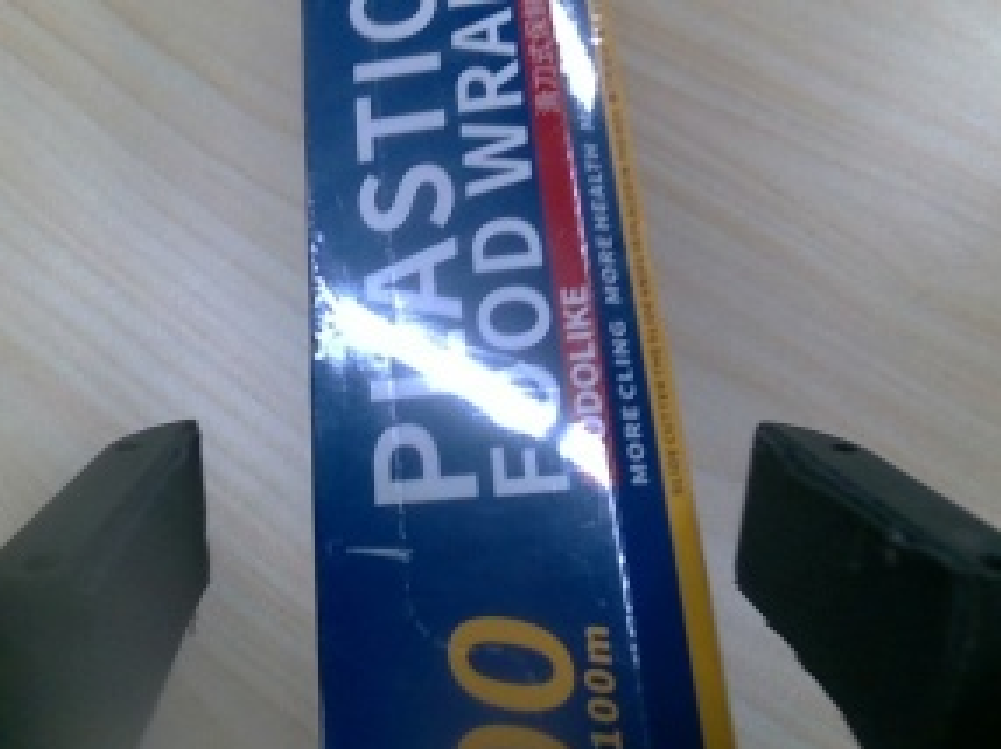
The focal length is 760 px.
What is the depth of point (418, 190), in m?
0.109
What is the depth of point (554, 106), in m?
0.110
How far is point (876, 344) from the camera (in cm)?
15.5
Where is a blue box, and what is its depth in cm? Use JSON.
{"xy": [505, 435], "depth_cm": 9.9}
